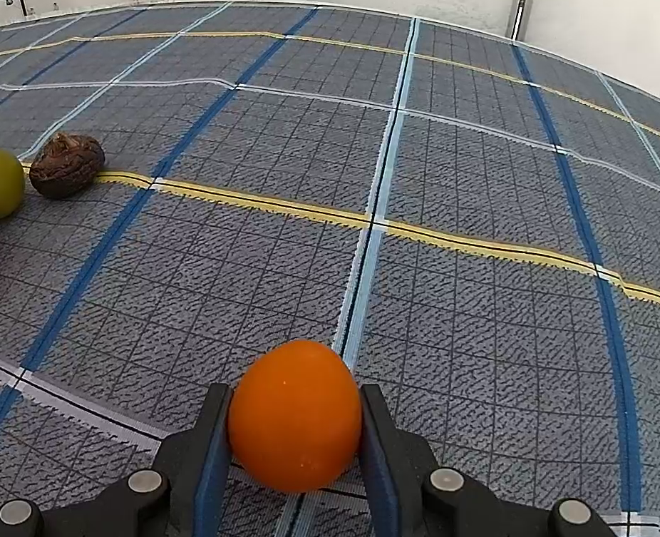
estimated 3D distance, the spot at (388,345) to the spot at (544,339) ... 6 cm.
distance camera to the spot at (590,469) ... 11 cm.
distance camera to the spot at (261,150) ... 21 cm.
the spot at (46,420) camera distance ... 11 cm.
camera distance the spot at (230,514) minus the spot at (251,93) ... -15 cm.
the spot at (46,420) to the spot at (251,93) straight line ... 22 cm.
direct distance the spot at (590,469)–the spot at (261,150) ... 20 cm.
